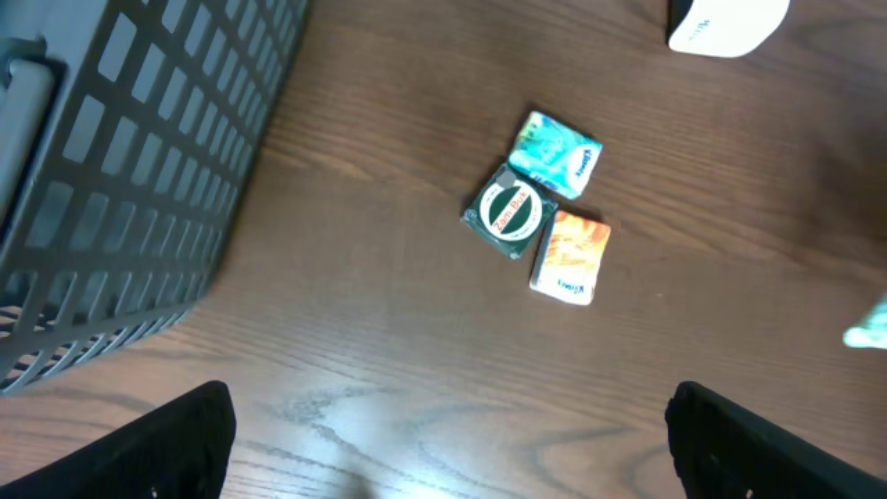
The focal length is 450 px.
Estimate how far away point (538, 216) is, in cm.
40.3
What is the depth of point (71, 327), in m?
0.20
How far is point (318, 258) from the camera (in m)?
0.41
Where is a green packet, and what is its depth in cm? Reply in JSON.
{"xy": [509, 212], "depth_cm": 40.1}
